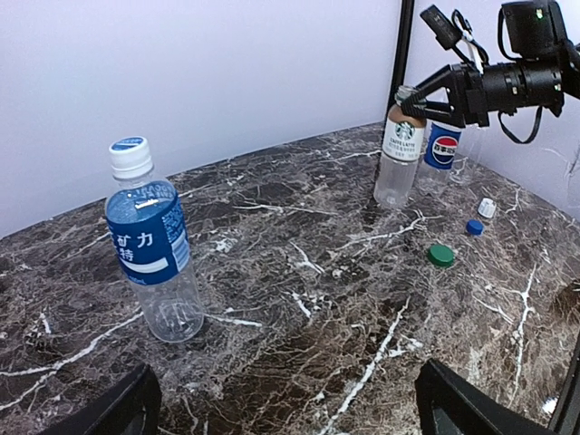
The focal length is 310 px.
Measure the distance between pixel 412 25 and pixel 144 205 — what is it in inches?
38.77

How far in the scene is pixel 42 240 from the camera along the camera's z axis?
40.8 cm

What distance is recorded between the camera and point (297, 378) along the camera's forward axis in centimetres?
27.4

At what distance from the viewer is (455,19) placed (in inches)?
10.08

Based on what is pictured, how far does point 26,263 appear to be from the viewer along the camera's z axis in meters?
0.365

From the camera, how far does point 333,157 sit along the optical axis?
67.6 centimetres

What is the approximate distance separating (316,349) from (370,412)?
0.287 feet

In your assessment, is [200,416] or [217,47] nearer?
[200,416]

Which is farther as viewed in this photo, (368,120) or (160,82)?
(368,120)

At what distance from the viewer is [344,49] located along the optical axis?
2.404 ft

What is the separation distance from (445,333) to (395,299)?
0.076 metres

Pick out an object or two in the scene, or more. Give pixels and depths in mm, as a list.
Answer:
- short bottle (397, 154): 377 mm
- Pepsi bottle (443, 149): 492 mm
- blue-labelled bottle (148, 240): 217 mm

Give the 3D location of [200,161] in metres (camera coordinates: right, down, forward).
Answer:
(-0.177, -0.122, 0.650)

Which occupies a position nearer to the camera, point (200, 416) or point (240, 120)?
point (200, 416)

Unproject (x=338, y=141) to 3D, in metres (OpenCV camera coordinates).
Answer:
(0.139, -0.190, 0.750)

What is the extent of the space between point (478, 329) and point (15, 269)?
65.6 cm

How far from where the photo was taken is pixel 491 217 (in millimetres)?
510

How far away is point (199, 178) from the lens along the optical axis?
575 mm
